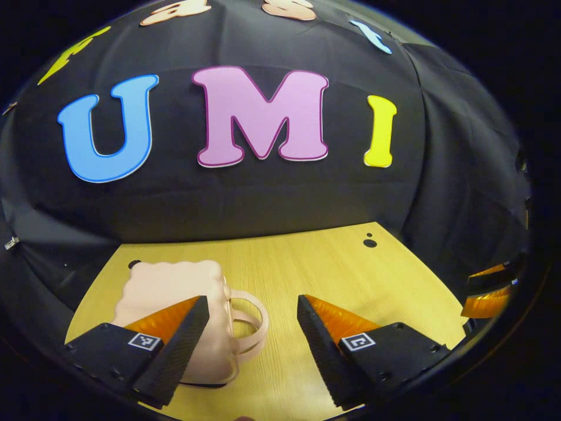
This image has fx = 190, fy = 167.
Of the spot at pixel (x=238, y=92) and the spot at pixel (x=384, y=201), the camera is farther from the spot at pixel (x=384, y=201).
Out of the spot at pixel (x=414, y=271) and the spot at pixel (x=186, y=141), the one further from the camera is the spot at pixel (x=414, y=271).
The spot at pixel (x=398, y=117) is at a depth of 507 mm.
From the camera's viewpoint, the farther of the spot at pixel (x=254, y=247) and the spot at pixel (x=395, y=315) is the spot at pixel (x=254, y=247).
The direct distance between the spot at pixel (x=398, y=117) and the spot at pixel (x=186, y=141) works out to 705 mm.
